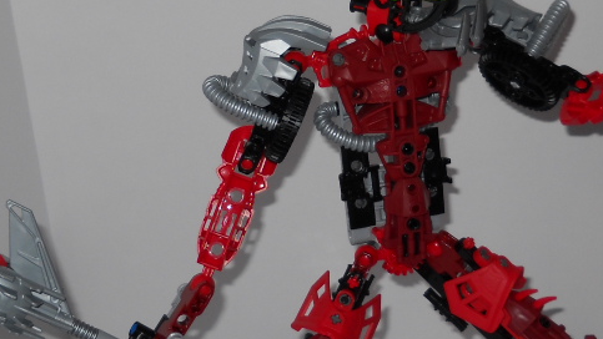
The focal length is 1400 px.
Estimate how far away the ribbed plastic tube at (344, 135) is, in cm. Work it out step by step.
Edge pixels: (316, 110), (375, 149)
True size ≈ 2.9 cm
Size in pixels = √((375 − 316)² + (149 − 110)²) = 71 px
Distance = focal length × true size ÷ size in pixels = 1400 × 2.9 ÷ 71 = 57.2 cm
